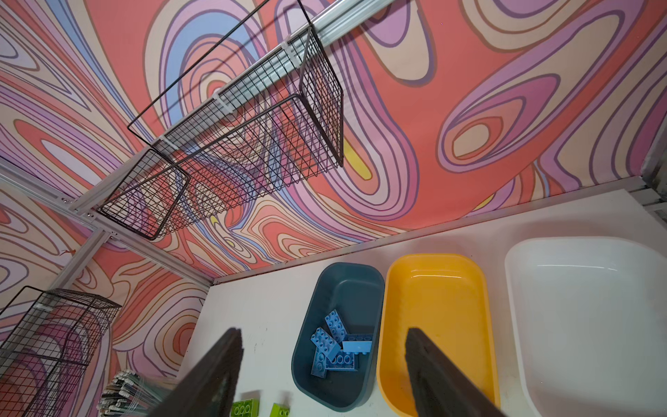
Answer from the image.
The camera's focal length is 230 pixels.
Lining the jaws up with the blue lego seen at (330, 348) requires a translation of 2.4 centimetres right and 35.7 centimetres down.
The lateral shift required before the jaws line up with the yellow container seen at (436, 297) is 23.1 centimetres right.
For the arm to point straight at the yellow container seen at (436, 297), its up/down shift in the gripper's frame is 26.3 centimetres down.
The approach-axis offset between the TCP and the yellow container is 26.7 centimetres.
